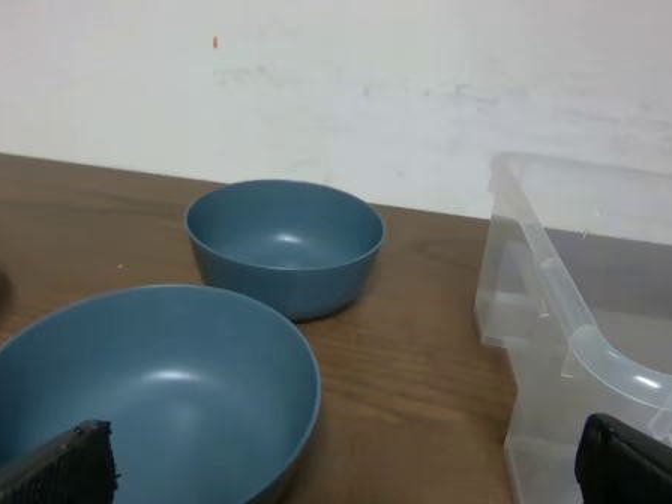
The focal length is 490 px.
<question>If the photo were rotated a quarter turn clockwise, would the container at pixel (644, 263) end up nearer the bottom or top? Format: JSON</question>
<answer>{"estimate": "bottom"}</answer>
<question>Is the container at pixel (644, 263) closer to the image's left edge than to its right edge? Format: JSON</question>
<answer>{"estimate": "no"}</answer>
